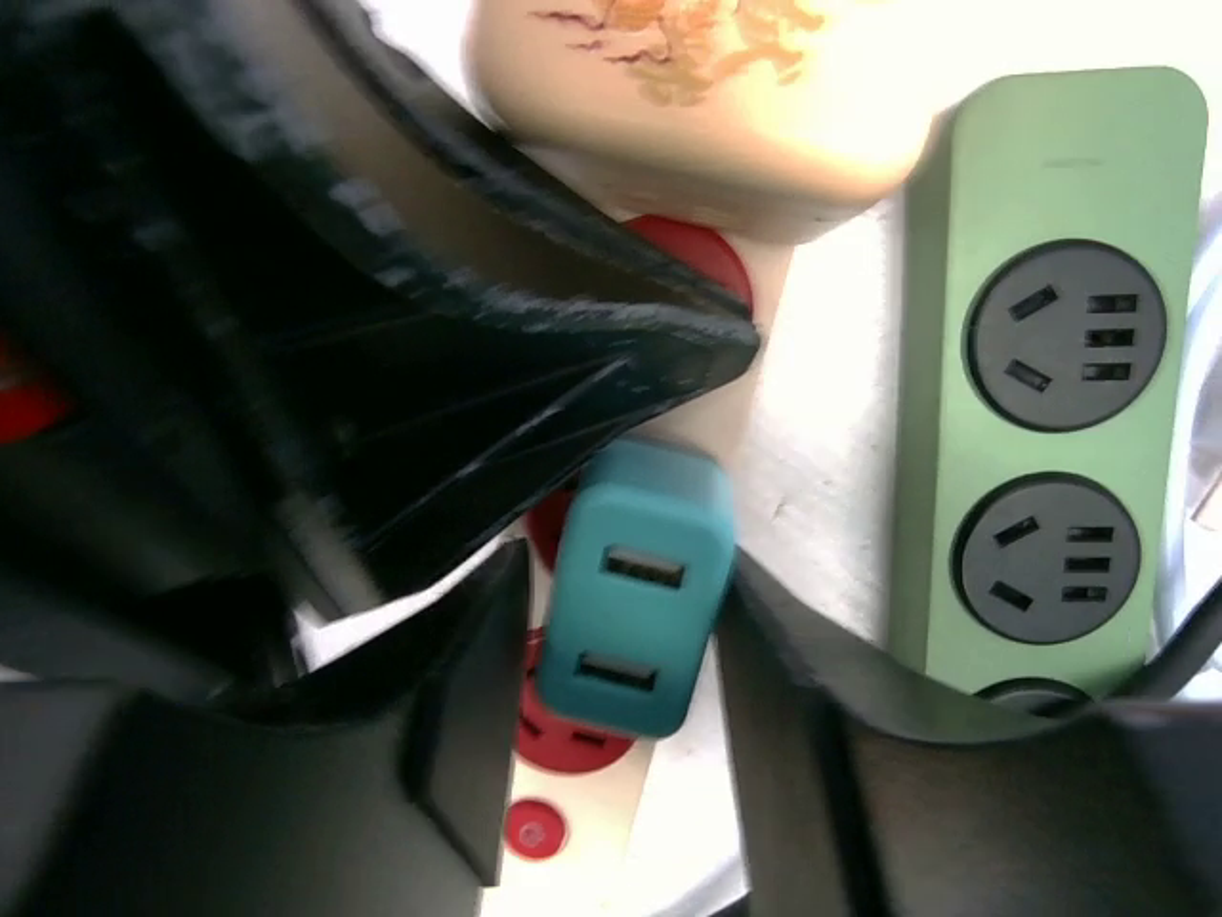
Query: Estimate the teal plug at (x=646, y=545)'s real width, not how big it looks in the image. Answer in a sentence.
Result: My estimate is 2.6 centimeters.
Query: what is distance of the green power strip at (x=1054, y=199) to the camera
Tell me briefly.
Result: Somewhere near 13.9 centimeters.
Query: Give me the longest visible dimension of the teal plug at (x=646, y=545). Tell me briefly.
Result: About 5.1 centimeters, I think.
